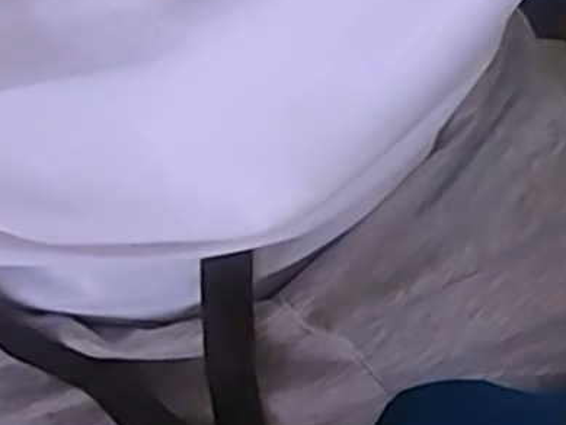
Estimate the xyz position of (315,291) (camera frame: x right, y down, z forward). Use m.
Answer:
(0.017, 0.040, 0.438)

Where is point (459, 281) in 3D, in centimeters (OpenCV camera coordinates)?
(9.5, 3.7, 46.4)

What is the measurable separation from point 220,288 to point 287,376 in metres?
0.083

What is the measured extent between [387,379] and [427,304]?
0.162ft

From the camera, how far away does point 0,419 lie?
0.451 metres

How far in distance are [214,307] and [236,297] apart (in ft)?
0.036

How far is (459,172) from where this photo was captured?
47.3cm

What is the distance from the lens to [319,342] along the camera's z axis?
47.8 centimetres

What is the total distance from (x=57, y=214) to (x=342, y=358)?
0.185 m

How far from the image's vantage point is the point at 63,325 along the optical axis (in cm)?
43.7

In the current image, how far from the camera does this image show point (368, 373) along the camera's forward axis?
48.8cm

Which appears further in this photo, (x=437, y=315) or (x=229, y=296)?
(x=437, y=315)

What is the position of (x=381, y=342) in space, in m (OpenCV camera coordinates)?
(0.056, 0.073, 0.488)

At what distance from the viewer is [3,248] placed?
39.6 centimetres

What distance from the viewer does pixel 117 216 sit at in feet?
1.169

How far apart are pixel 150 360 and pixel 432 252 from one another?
0.153m

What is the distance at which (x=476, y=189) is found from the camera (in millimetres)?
478

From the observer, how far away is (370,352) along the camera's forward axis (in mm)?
486

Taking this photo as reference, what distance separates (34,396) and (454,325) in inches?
8.63
